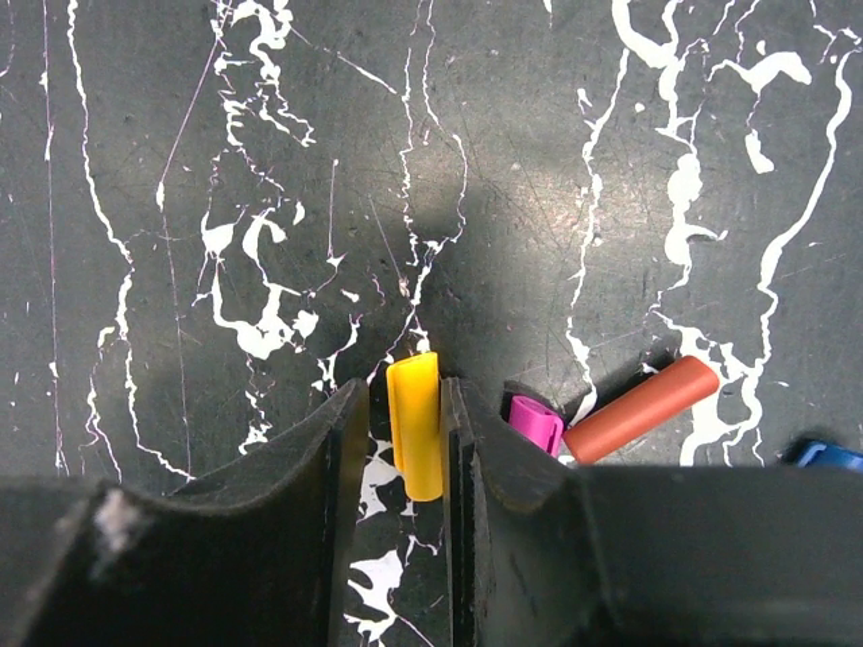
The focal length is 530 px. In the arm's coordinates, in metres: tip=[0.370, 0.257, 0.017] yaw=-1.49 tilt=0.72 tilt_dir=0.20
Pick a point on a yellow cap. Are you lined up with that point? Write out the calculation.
Yellow cap: at (411, 378)
Where the gripper would land if lowered vertically: (403, 388)
Gap right in the image ≈ 0.003 m
Gap up in the image ≈ 0.004 m
Image right, in the arm's axes = (cos(yaw), sin(yaw)) = (cos(-1.49), sin(-1.49)) = (0.081, -0.997)
Image up, in the arm's axes = (-sin(yaw), cos(yaw)) = (0.997, 0.081)
Move = gap right * image right + gap up * image up = 0.003 * (0.081, -0.997) + 0.004 * (0.997, 0.081) = (0.004, -0.003) m
New position = tip + move = (0.370, 0.257) + (0.004, -0.003) = (0.374, 0.254) m
Distance to move = sqrt(0.004^2 + (-0.003)^2) = 0.005 m
Lined up (within 0.02 m)? 0.005 < 0.02, so yes
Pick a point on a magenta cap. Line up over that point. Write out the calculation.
Magenta cap: at (534, 421)
Where the gripper would land if lowered vertically: (403, 388)
Gap right in the image ≈ 0.037 m
Gap up in the image ≈ -0.007 m
Image right, in the arm's axes = (cos(yaw), sin(yaw)) = (cos(-1.49), sin(-1.49)) = (0.081, -0.997)
Image up, in the arm's axes = (-sin(yaw), cos(yaw)) = (0.997, 0.081)
Move = gap right * image right + gap up * image up = 0.037 * (0.081, -0.997) + (-0.007) * (0.997, 0.081) = (-0.004, -0.037) m
New position = tip + move = (0.370, 0.257) + (-0.004, -0.037) = (0.366, 0.220) m
Distance to move = sqrt((-0.004)^2 + (-0.037)^2) = 0.037 m
Lined up before moving (within 0.02 m)? 0.037 >= 0.02, so no
